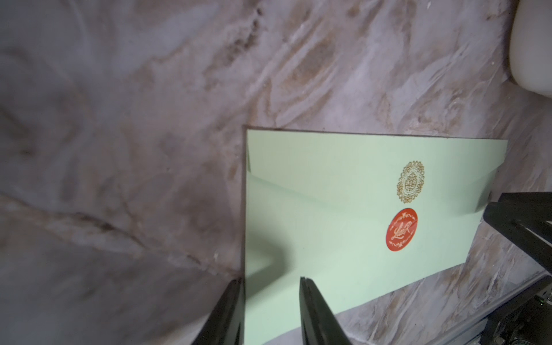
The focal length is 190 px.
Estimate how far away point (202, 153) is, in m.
0.07
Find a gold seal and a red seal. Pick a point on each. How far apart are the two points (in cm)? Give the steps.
Gold seal: at (411, 181), depth: about 12.7 cm
Red seal: at (403, 225), depth: about 13.5 cm
Difference across the image: about 2.9 cm
Depth difference = 13.5 - 12.7 = 0.8 cm
Straight-line distance = sqrt(difference across the image^2 + depth difference^2) = sqrt(2.9^2 + 0.8^2) = 3.0 cm
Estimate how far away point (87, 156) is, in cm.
6.1
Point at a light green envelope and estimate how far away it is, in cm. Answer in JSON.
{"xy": [323, 201], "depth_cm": 10.2}
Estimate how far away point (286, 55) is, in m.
0.08
